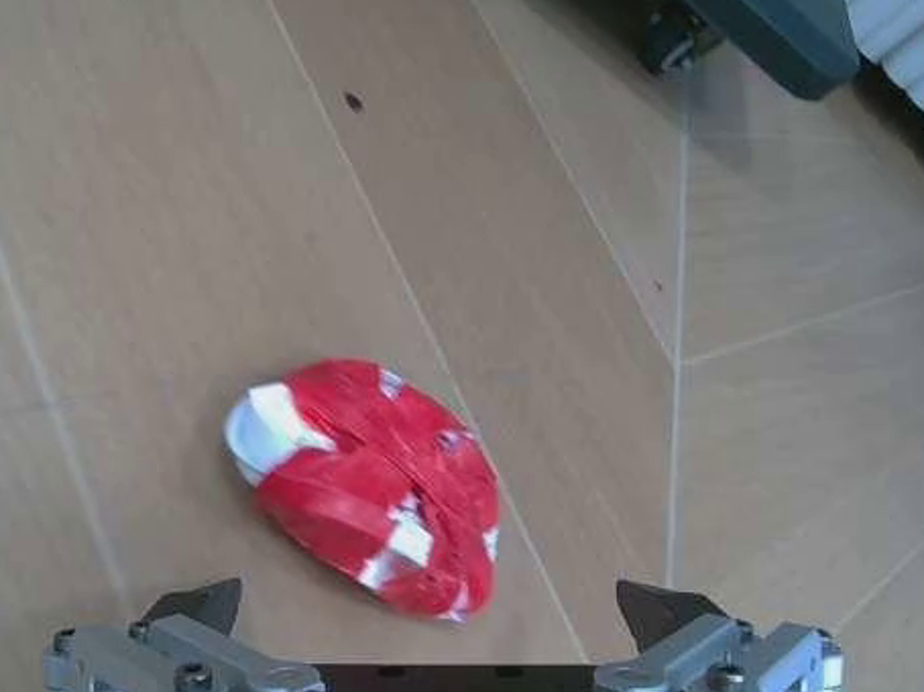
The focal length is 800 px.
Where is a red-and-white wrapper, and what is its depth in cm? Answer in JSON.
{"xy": [357, 463], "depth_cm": 22.5}
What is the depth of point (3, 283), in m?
0.223
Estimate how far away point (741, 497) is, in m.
0.372
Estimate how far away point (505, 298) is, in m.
0.337
